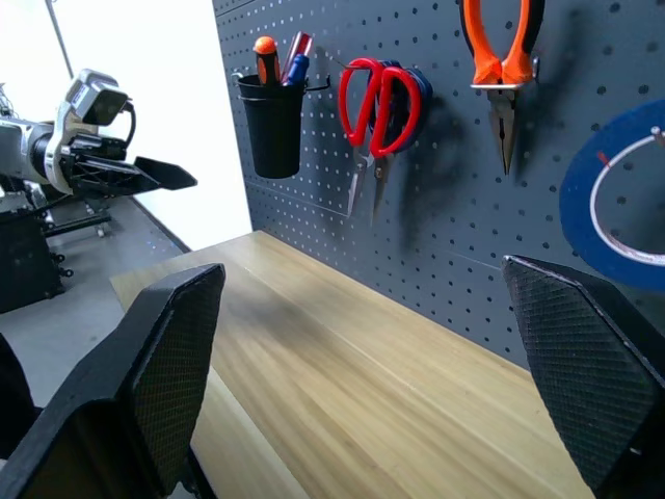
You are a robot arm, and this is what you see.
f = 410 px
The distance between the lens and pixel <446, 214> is 412 mm.
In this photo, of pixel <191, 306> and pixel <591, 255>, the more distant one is pixel <591, 255>.
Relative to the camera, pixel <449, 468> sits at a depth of 309 mm.
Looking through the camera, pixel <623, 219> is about 274 mm away.
